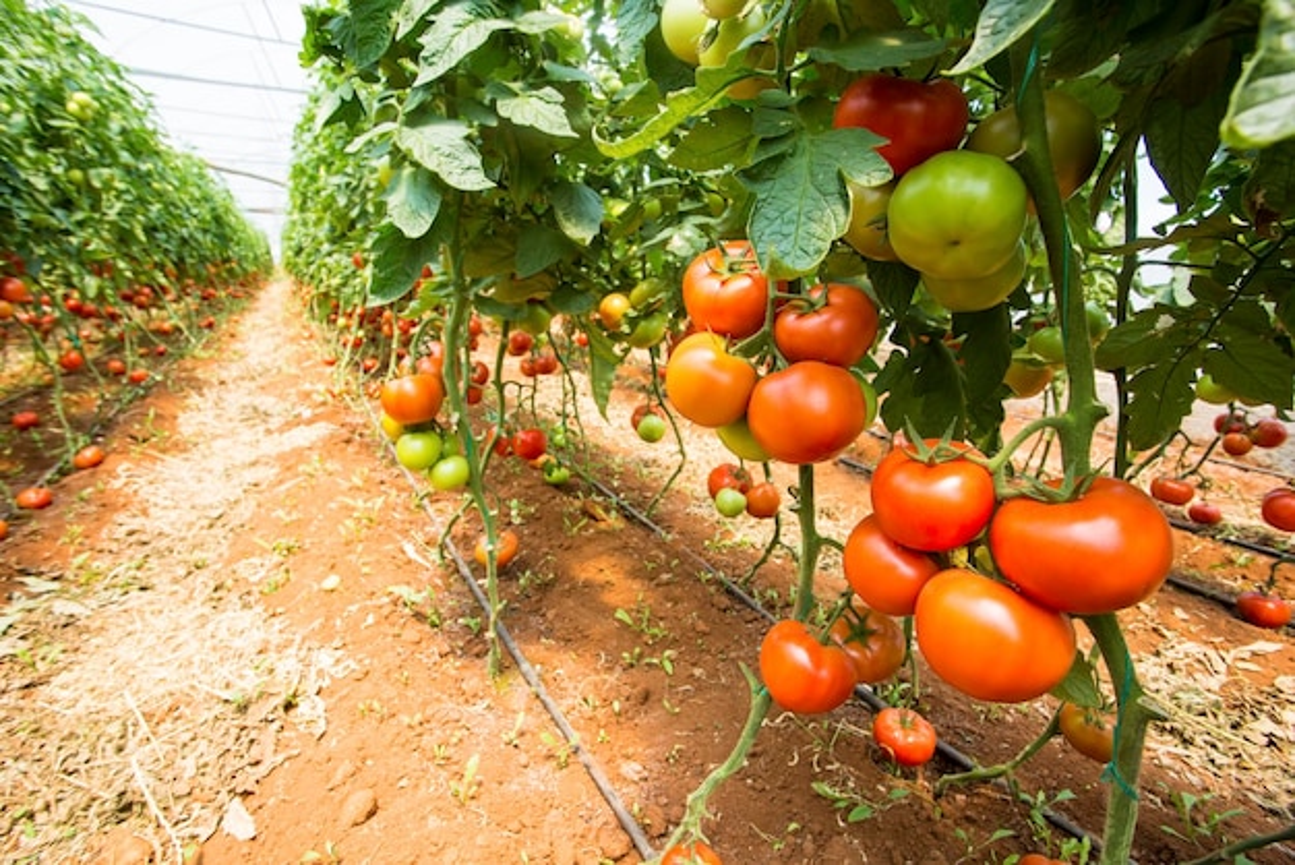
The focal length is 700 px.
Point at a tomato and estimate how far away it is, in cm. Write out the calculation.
Position in the image: (1085, 547)
Endpoints: (989, 547), (1171, 547)
Size in pixels = 1171 - 989 = 182 px
Physical size ≈ 9.1 cm
Depth = focal length * physical size / size in pixels = 700 * 9.1 / 182 = 35.0 cm
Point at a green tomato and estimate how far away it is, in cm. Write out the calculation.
Position in the image: (958, 216)
Endpoints: (890, 239), (1025, 193)
Size in pixels = sqrt((1025 - 890)^2 + (239 - 193)^2) = 143 px
Physical size ≈ 7.3 cm
Depth = focal length * physical size / size in pixels = 700 * 7.3 / 143 = 35.7 cm
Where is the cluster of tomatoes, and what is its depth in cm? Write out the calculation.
Position in the image: (785, 377)
Endpoints: (683, 280), (857, 437)
Size in pixels = sqrt((857 - 683)^2 + (437 - 280)^2) = 234 px
Physical size ≈ 16.4 cm
Depth = focal length * physical size / size in pixels = 700 * 16.4 / 234 = 49.1 cm
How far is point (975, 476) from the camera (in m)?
0.390
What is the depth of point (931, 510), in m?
0.390
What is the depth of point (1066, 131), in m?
0.389
